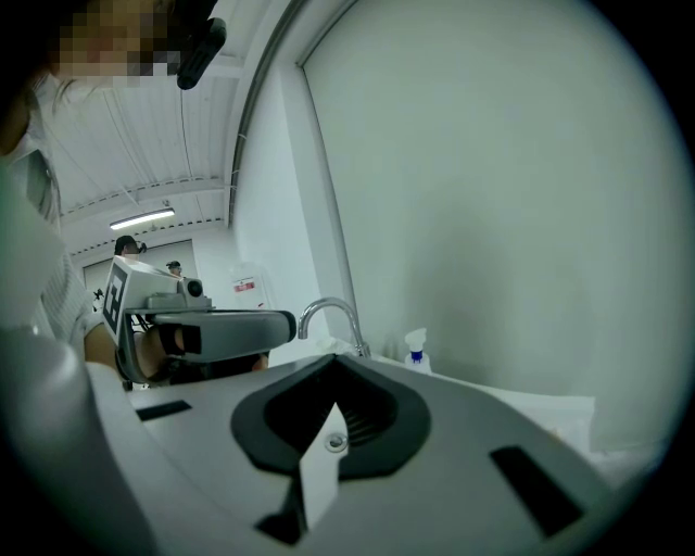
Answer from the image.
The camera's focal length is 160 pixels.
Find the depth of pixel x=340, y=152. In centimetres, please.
61.2 centimetres.

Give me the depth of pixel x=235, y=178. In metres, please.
2.046 metres.

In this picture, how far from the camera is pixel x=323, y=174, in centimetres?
68.9 centimetres.

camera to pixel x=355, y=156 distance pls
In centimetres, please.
55.9 centimetres.

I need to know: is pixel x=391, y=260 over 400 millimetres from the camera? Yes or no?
Yes.

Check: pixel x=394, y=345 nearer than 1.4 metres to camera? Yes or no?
Yes.

